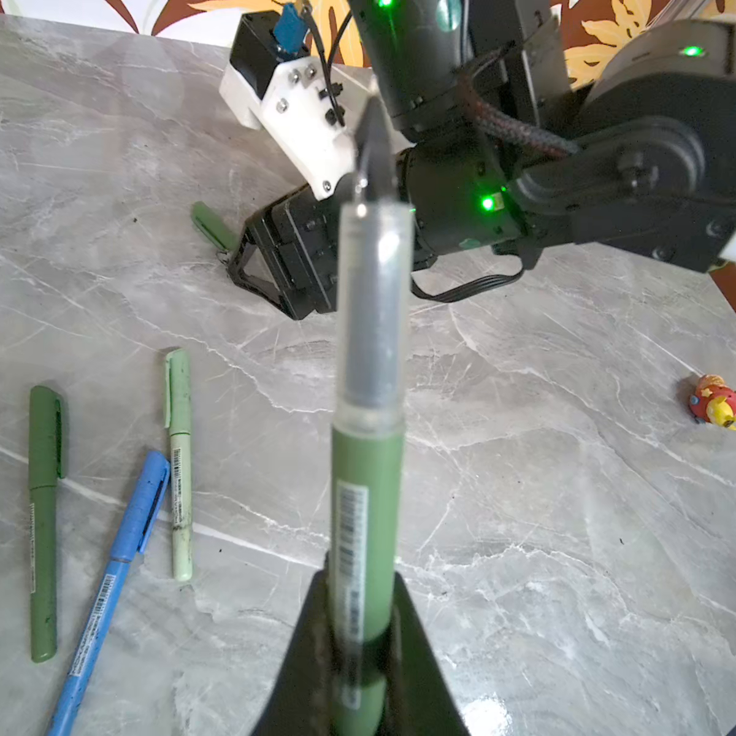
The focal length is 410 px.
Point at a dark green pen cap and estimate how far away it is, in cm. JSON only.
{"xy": [48, 440], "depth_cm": 24.1}
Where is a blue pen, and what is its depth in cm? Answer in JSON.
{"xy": [142, 509], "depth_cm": 24.1}
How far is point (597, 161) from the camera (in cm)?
14.8
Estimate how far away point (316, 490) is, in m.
0.288
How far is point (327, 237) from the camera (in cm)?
24.5
